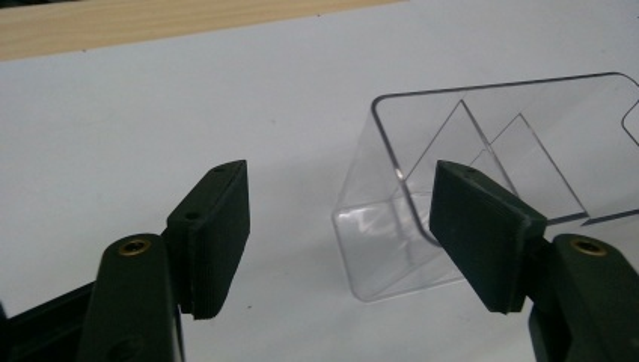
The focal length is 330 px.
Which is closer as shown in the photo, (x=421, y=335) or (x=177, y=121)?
(x=421, y=335)

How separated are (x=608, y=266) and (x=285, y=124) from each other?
205mm

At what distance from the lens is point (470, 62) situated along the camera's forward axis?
0.30 m

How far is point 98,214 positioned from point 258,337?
119 millimetres

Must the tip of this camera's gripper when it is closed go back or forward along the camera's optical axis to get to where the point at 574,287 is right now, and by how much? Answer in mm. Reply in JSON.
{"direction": "back", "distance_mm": 56}

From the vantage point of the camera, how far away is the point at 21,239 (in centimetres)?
18.3

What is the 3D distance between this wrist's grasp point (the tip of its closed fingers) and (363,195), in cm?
4.6

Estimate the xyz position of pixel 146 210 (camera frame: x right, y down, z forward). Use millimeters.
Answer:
(-105, 18, 199)

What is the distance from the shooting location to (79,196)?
19.8 centimetres

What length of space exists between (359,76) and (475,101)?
145 mm

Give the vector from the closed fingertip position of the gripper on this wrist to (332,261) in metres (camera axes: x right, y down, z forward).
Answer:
(-0.002, 0.041, 0.082)

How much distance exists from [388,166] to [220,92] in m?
0.17

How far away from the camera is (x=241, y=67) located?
264 millimetres

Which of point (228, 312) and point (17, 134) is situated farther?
point (17, 134)

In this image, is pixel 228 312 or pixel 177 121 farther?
pixel 177 121

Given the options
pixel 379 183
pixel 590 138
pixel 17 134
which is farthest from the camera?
pixel 17 134

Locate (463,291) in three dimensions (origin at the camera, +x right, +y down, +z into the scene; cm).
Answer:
(8.7, 6.7, 19.6)

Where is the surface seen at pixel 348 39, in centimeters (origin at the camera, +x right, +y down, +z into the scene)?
(2.6, -12.8, 29.5)

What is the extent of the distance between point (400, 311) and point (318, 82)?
18.0cm

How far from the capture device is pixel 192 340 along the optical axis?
167 mm

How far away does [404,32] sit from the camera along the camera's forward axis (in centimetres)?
30.9

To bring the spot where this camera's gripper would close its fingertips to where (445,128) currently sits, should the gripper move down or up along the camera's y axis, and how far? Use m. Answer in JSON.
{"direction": "up", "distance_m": 0.031}

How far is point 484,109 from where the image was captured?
0.15 metres

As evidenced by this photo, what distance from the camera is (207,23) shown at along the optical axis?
0.31 metres

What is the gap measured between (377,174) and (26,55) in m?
0.32

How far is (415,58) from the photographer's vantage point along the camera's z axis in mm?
293

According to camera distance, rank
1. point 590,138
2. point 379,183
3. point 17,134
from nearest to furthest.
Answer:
1. point 379,183
2. point 590,138
3. point 17,134
